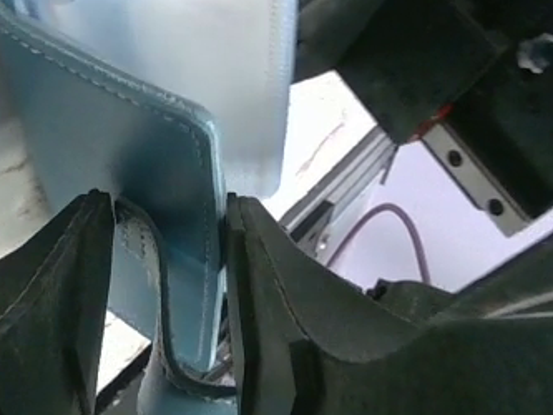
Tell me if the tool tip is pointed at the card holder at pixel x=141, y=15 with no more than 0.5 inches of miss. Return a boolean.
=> false
